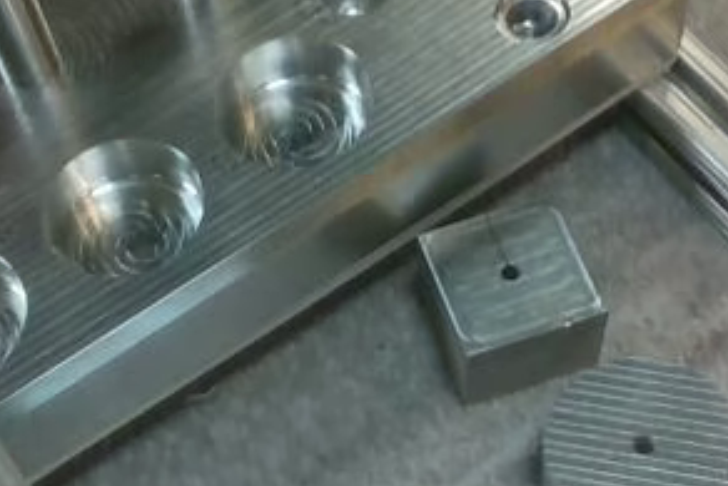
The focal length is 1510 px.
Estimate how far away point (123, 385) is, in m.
0.380
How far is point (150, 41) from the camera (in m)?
0.402
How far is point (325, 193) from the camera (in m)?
0.378
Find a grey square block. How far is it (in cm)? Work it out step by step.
Location: (519, 307)
Edges: (488, 216), (540, 382)
Size in the image = √((540 - 488)² + (382 - 216)²) = 174 px
True size ≈ 4.6 cm
Depth = focal length × true size / size in the image = 1510 × 4.6 / 174 = 39.9 cm
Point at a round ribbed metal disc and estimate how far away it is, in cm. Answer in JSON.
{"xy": [641, 432], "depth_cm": 37.5}
